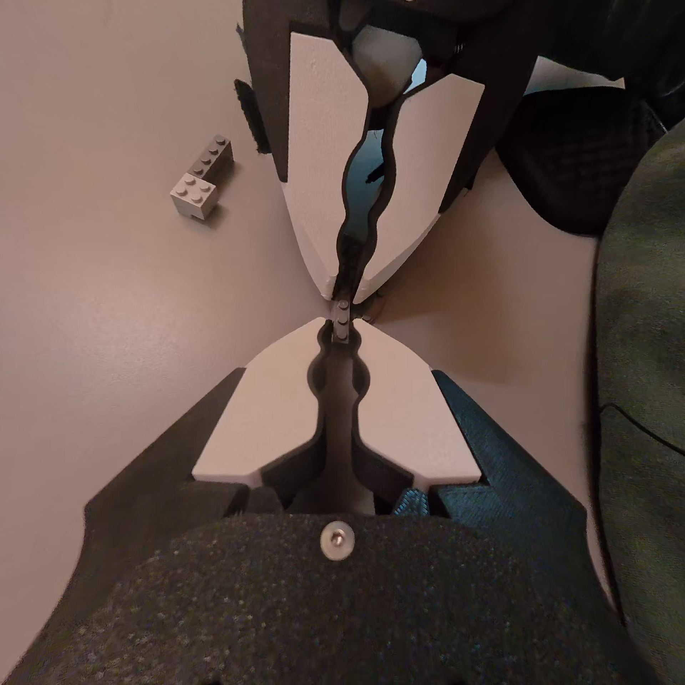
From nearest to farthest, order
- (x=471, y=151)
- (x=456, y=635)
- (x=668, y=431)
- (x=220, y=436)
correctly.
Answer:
(x=456, y=635) → (x=220, y=436) → (x=471, y=151) → (x=668, y=431)

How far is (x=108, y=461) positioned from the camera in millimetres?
117

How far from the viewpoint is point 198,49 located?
191 mm

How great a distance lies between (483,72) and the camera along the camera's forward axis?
0.09m

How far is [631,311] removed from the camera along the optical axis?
0.16 metres

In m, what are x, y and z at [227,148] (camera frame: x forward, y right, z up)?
(0.162, -0.065, 0.109)

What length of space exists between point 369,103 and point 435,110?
2.3 centimetres

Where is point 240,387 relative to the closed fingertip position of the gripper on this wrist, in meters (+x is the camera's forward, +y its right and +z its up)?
(-0.058, -0.029, -0.023)

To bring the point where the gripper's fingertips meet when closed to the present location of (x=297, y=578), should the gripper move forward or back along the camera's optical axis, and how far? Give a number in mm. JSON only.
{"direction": "back", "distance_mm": 99}

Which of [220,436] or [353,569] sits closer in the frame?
[353,569]

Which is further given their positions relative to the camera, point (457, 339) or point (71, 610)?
point (457, 339)

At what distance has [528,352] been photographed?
17.9 centimetres

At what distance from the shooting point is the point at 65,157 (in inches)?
5.91

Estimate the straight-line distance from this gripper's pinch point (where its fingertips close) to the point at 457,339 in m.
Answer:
0.07

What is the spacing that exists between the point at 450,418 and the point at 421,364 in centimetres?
2.3

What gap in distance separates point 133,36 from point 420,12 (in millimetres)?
207

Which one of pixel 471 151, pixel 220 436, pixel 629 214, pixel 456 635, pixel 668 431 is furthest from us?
pixel 629 214

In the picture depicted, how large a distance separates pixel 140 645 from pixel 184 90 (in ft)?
0.83

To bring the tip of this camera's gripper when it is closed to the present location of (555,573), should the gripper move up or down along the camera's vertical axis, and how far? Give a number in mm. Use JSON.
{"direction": "down", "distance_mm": 49}

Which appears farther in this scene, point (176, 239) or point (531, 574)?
point (176, 239)

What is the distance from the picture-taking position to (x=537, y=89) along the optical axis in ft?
0.87

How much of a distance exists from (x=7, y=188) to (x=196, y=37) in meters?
0.15

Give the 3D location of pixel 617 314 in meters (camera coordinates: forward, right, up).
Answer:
(0.167, 0.160, 0.016)

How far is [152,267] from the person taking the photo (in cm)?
14.4

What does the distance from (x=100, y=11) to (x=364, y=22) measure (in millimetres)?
217

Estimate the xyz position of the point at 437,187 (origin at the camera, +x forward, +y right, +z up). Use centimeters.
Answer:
(11.2, 3.7, 6.0)

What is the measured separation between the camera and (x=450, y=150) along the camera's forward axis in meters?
0.10
